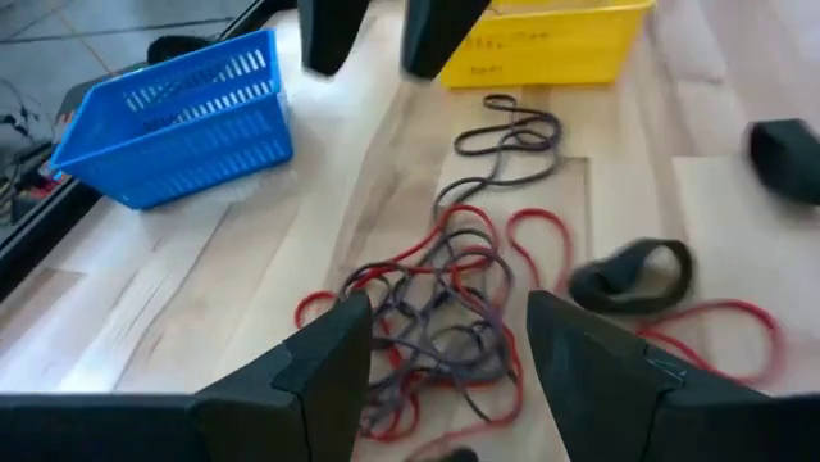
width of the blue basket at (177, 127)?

14.5 centimeters

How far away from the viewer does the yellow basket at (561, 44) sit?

26.7 centimeters

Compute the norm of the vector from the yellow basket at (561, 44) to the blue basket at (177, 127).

24.9 centimeters

